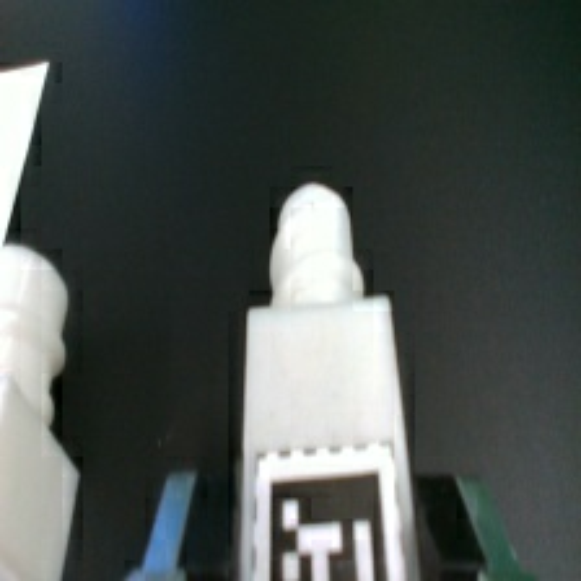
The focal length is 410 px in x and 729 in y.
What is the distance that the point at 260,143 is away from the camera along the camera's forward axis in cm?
15.4

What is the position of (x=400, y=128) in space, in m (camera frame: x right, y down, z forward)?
(0.039, -0.033, 0.152)

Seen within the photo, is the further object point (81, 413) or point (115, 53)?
point (115, 53)

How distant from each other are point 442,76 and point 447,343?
0.230 feet

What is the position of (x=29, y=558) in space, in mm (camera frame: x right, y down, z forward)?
(-59, 34, 91)

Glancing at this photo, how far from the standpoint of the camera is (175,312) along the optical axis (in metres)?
0.130

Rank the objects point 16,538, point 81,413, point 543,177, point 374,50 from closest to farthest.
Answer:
point 16,538 < point 81,413 < point 543,177 < point 374,50

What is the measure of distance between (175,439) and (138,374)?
18 mm

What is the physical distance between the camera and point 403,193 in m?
0.141

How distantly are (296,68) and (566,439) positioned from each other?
0.387 feet

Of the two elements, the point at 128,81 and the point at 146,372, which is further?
the point at 128,81

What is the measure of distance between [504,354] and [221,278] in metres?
0.086

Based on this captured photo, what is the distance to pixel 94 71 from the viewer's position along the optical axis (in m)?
0.176

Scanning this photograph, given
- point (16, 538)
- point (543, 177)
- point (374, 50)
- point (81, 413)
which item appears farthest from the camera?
point (374, 50)

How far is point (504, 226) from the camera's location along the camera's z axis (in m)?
0.133

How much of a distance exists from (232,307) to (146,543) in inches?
1.76

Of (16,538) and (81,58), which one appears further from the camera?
(81,58)

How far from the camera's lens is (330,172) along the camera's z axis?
14.7 cm

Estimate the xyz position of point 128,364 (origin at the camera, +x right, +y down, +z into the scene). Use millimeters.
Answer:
(-50, 13, 124)

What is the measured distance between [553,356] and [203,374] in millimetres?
101

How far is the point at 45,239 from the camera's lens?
0.472ft

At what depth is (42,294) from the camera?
11.0cm

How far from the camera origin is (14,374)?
100mm
